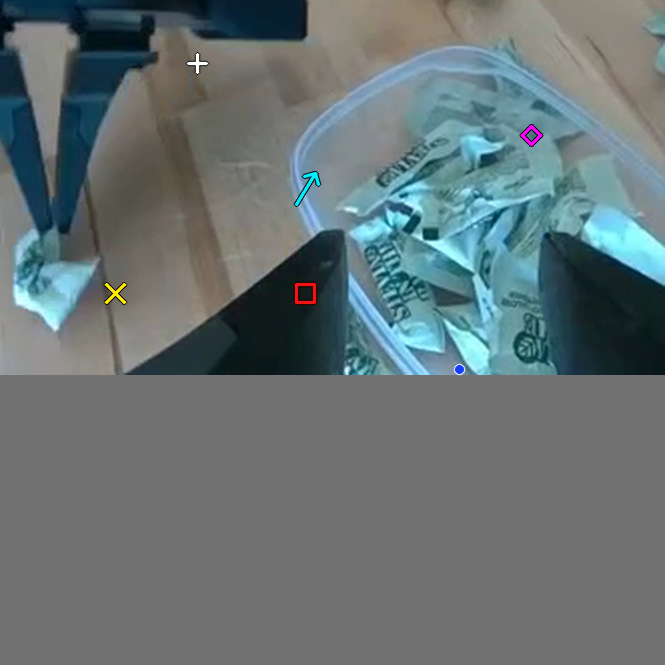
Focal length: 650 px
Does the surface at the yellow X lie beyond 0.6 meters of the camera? no
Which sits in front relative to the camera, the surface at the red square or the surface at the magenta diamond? The surface at the red square sits closer.
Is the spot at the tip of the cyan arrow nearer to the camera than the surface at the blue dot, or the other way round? The closer one is the surface at the blue dot.
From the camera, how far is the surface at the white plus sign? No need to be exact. The surface at the white plus sign sits about 0.31 meters away.
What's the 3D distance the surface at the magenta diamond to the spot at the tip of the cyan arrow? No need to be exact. Around 0.09 meters.
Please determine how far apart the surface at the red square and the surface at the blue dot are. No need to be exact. approx 0.15 meters
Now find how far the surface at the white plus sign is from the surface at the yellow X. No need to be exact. Around 0.11 meters.
